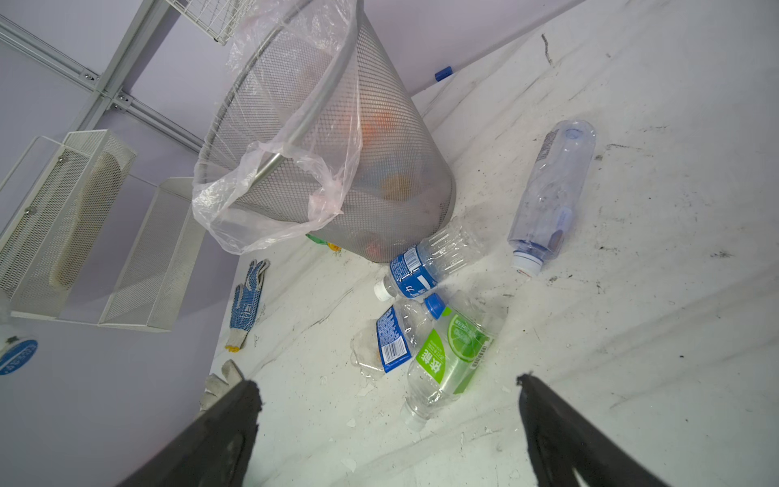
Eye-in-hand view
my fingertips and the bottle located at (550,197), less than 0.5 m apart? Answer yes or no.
yes

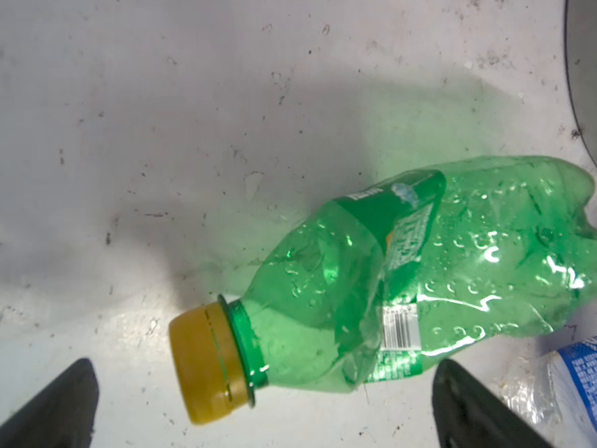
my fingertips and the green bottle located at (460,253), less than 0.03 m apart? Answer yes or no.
no

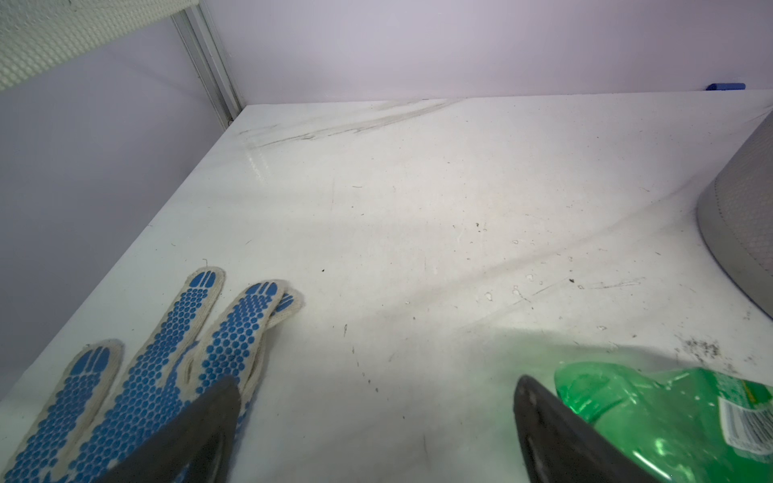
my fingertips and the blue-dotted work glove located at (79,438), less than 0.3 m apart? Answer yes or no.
yes

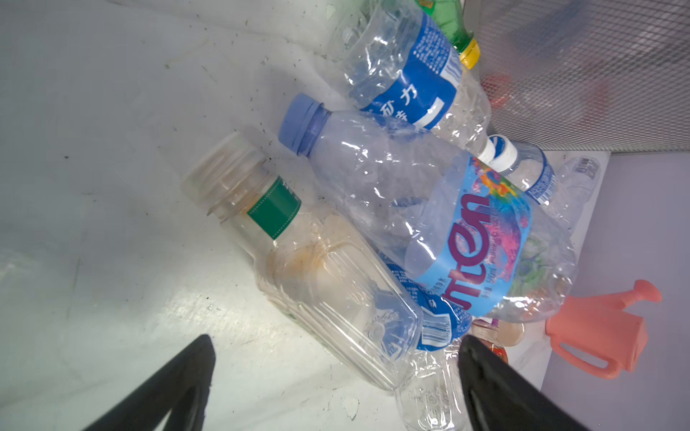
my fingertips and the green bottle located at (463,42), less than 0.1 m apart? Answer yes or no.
no

